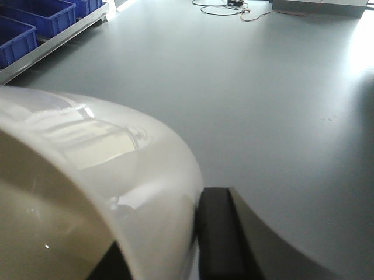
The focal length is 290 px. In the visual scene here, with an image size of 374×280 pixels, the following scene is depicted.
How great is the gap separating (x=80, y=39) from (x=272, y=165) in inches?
81.32

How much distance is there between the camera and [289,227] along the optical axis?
117.6 centimetres

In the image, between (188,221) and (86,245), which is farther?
(86,245)

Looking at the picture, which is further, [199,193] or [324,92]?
[324,92]

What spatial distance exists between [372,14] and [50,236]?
11.364 ft

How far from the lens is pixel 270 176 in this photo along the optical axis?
1.38m

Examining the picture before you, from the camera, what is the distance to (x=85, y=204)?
16.4 centimetres

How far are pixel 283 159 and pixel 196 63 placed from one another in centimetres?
109.8

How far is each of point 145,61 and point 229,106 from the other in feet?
2.81

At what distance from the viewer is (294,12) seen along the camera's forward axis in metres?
2.91

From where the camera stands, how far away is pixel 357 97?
5.991 ft

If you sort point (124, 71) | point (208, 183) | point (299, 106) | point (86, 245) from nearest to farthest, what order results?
point (86, 245) → point (208, 183) → point (299, 106) → point (124, 71)

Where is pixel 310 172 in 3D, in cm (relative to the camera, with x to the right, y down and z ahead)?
(59.2, 19.8, 138.8)

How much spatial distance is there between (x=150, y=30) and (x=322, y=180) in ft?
6.68

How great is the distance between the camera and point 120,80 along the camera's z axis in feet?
6.81

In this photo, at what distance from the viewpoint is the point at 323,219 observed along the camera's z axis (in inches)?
47.01

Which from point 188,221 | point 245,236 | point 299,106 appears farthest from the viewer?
point 299,106

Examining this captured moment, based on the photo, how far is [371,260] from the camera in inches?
41.75

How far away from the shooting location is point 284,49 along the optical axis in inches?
92.52

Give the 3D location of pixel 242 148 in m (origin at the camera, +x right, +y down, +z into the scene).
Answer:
(0.294, 0.095, 1.524)

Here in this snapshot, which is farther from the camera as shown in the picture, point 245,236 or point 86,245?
point 86,245

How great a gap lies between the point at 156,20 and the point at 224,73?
1.19 metres

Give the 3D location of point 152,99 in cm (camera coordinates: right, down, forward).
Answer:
(-22.3, -20.3, 188.6)
